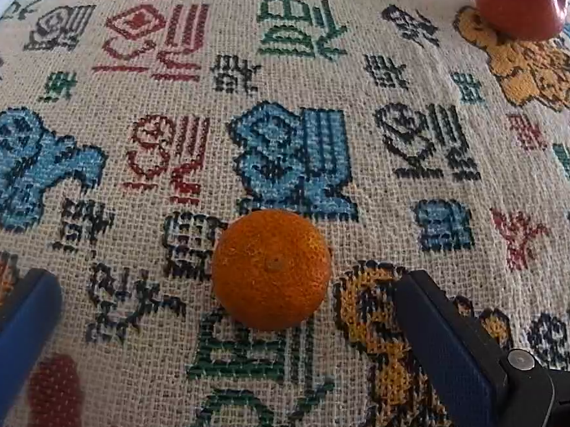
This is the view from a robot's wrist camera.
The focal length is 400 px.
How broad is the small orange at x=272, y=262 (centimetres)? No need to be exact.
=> The small orange at x=272, y=262: about 3cm.
